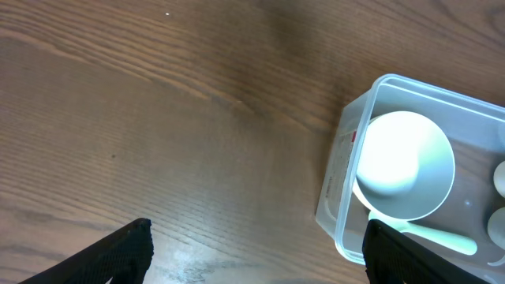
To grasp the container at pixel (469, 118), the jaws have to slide right.
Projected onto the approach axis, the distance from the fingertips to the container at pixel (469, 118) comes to 19.9 cm.
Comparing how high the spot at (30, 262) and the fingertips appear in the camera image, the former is lower.
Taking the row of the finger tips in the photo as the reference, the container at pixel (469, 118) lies above it.
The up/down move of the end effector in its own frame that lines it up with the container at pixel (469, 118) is 3.0 cm down.
